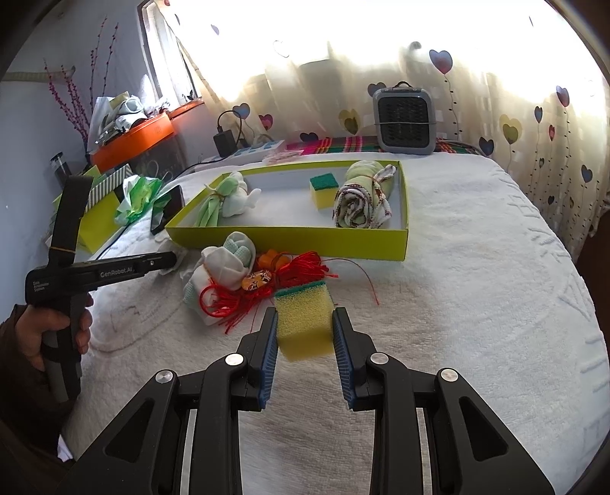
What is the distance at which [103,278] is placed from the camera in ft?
0.449

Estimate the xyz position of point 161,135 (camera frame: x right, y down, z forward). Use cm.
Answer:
(-41.7, -35.3, 52.9)

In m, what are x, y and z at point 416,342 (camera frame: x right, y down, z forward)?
(0.075, 0.057, 0.135)

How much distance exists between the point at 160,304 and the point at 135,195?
15.59 inches

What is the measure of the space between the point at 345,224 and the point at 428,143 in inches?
11.27

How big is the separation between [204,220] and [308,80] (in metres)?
0.438

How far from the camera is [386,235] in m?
0.175

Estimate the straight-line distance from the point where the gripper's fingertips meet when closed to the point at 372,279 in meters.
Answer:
0.080

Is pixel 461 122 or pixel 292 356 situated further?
pixel 461 122

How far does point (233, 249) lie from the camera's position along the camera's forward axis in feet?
0.657

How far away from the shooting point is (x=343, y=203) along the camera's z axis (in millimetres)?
207

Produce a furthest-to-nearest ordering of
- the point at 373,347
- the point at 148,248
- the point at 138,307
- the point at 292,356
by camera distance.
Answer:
1. the point at 148,248
2. the point at 138,307
3. the point at 292,356
4. the point at 373,347

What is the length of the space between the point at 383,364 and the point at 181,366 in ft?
0.526

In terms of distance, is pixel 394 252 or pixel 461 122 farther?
pixel 461 122

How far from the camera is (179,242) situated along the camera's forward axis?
27.2cm

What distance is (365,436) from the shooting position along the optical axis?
99mm

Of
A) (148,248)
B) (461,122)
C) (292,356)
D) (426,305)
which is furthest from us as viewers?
(461,122)

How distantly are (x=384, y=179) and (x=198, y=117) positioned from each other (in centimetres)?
64.2

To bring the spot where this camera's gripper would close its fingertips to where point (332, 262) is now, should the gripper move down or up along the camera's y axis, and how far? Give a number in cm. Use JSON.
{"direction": "up", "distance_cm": 3.0}

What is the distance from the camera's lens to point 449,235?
0.199 m

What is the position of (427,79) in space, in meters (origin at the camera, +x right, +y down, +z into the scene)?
(0.286, -0.407, 0.367)

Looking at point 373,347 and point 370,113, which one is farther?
point 370,113

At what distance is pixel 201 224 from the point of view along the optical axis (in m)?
0.276

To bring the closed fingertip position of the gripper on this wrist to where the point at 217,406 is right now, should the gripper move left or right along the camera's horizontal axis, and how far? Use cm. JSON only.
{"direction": "left", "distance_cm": 2.5}

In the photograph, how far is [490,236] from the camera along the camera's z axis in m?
0.184

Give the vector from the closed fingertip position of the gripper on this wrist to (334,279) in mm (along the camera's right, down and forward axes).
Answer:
(25, -17, 63)

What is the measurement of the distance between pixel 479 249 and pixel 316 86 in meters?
0.510
